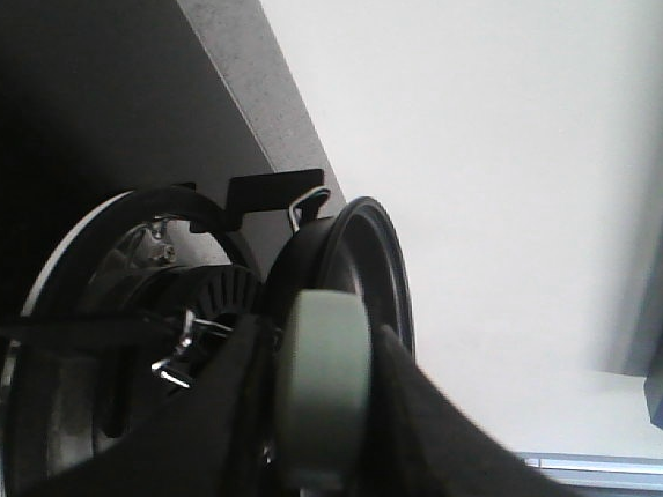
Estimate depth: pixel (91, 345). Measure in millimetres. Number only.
149
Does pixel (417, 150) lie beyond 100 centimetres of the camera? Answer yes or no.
No.
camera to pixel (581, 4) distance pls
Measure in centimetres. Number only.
36.0
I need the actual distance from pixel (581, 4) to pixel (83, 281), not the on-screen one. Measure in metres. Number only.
0.339
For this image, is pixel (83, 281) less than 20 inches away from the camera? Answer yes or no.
Yes.
